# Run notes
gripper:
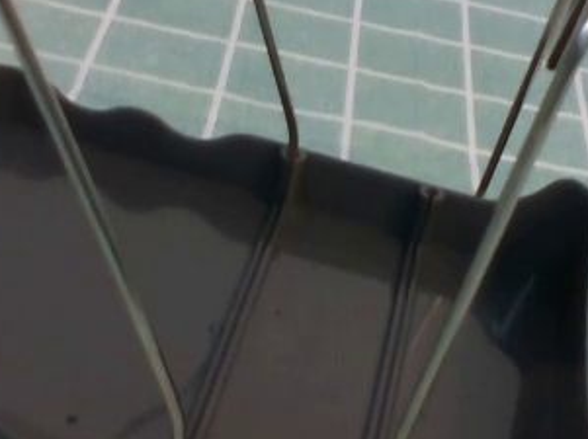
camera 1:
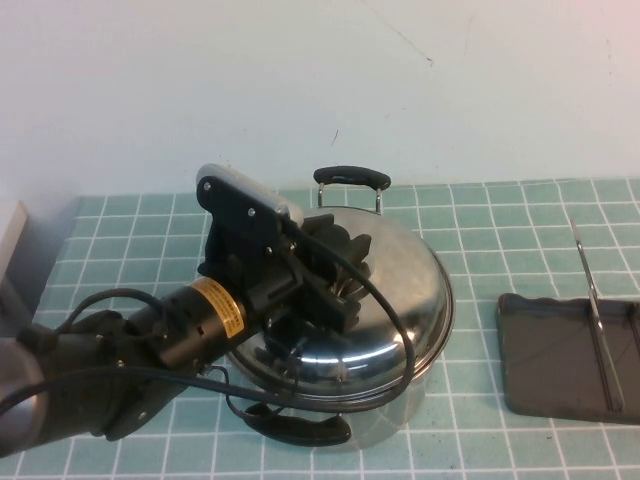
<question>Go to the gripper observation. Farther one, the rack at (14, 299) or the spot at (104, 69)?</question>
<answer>I'd go with the spot at (104, 69).</answer>
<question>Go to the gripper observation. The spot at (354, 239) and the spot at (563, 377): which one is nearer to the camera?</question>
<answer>Closer: the spot at (563, 377)</answer>
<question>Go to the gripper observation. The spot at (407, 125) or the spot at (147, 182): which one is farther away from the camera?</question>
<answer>The spot at (407, 125) is farther.</answer>
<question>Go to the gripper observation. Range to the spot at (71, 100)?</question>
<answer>450 mm, roughly.</answer>
